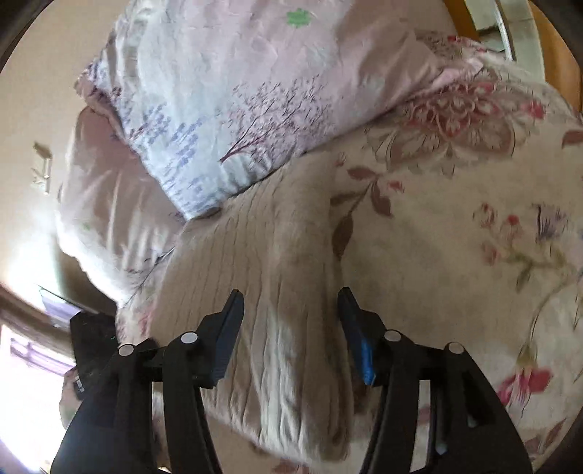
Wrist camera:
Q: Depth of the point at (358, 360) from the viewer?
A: ~0.080 m
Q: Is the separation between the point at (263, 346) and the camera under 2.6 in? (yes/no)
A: no
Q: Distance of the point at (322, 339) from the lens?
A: ~0.114 m
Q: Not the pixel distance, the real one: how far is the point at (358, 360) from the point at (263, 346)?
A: ~0.065 m
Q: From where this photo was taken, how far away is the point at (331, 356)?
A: ~0.110 m
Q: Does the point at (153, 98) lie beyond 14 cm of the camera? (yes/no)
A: yes
